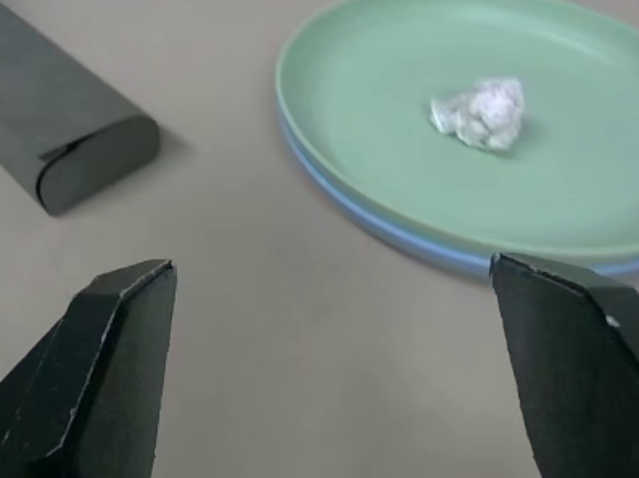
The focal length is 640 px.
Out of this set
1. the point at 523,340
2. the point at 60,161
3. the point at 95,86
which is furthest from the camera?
the point at 95,86

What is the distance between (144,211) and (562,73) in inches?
8.69

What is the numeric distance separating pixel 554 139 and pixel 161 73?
0.635ft

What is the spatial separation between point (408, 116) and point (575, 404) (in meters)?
0.236

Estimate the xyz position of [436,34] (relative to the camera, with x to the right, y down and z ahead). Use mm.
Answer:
(63, -110, 343)

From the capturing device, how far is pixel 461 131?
28.8 centimetres

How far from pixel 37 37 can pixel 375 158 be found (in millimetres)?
171

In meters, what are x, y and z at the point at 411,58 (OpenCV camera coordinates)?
(0.047, -0.094, 0.332)

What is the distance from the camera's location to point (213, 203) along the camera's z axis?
0.867 feet

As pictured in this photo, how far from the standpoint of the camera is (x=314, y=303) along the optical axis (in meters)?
0.234

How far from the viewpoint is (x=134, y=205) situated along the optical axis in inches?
10.32

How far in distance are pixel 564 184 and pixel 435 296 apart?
3.42 inches

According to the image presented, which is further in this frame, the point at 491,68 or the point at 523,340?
the point at 491,68

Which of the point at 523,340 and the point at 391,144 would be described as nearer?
the point at 523,340

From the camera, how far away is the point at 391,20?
0.344 metres

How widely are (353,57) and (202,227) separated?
0.426 feet

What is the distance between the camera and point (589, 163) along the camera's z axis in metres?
0.290

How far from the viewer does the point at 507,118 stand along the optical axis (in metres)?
0.272

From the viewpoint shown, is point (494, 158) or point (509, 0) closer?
point (494, 158)

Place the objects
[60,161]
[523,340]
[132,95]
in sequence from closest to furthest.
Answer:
[523,340]
[60,161]
[132,95]

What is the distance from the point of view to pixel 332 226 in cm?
25.9

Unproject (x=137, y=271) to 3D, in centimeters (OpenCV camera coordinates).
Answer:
(-2.7, 0.5, 9.1)

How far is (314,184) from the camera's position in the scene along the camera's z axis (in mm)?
273
